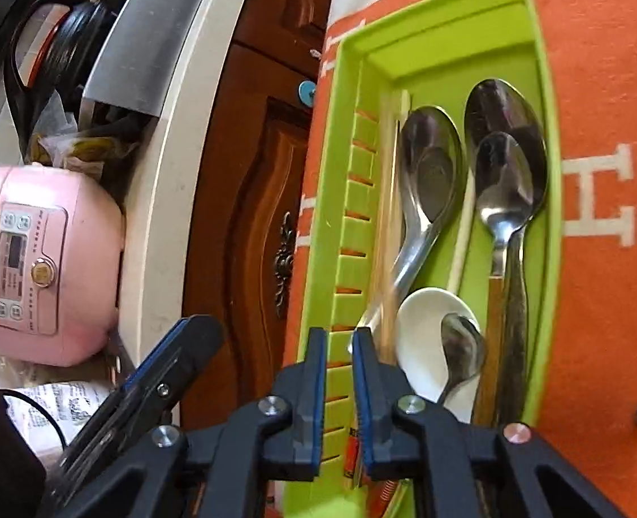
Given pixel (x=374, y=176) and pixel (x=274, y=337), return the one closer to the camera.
Pixel (x=374, y=176).
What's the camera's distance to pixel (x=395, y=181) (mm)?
~185 mm.
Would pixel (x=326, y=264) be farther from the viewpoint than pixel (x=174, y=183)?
No.
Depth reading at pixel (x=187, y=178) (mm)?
~280 mm.
